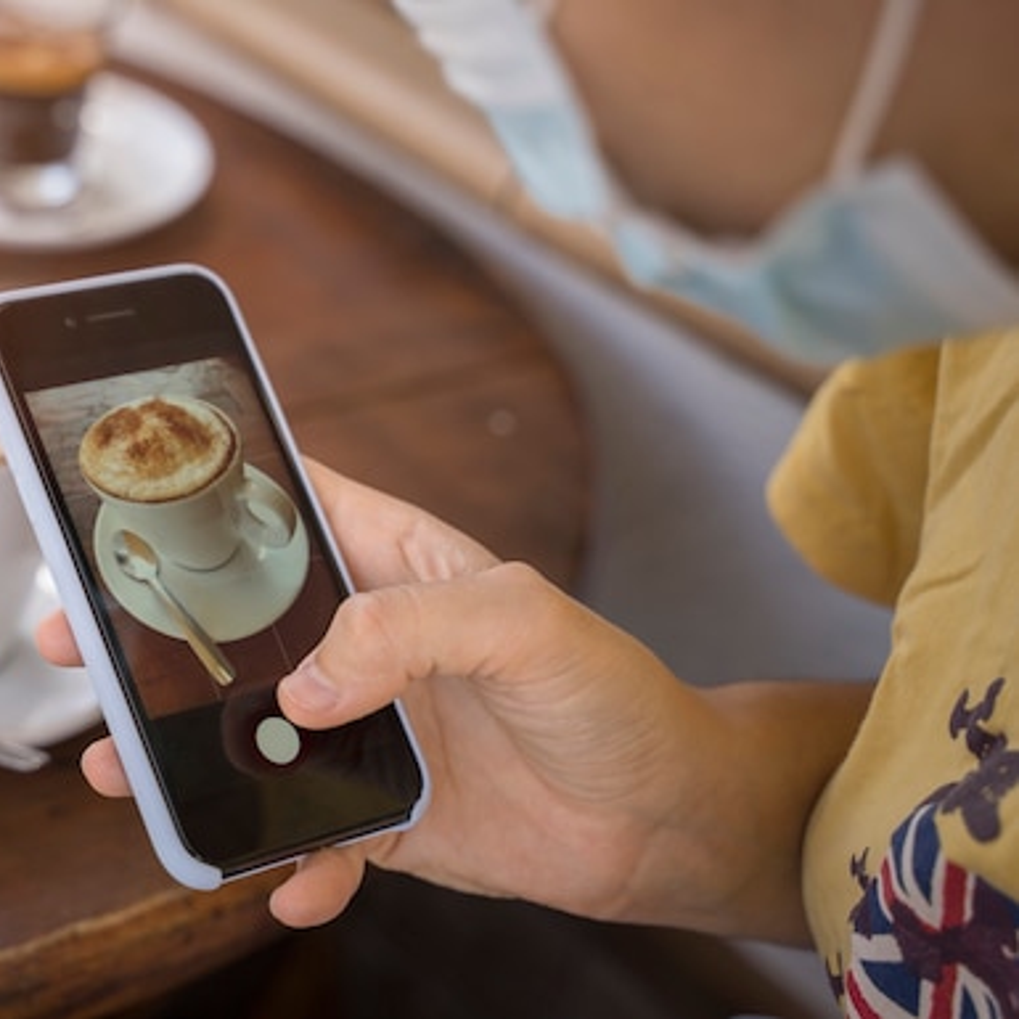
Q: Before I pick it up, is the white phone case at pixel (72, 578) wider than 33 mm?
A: Yep.
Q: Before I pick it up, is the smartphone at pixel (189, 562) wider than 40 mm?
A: Yep.
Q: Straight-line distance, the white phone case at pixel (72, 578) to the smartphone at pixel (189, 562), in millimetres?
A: 30 mm.
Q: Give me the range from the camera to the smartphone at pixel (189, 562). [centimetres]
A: 62.6 cm.
